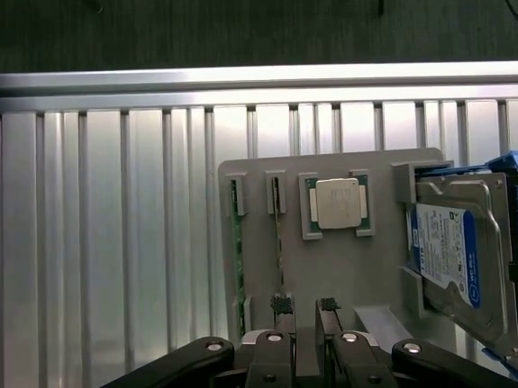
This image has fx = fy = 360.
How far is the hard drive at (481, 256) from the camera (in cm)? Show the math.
Physical span ~ 10.0 cm
Opposite edges: (475, 174), (488, 348)
Span in pixels = sqrt((488 - 475)**2 + (348 - 174)**2) = 174 px
Distance from the camera = focal length * physical span / span in pixels = 360 * 10.0 / 174 = 20.7 cm
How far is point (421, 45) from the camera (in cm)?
121.5
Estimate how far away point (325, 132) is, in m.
0.334
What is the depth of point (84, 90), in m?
0.333
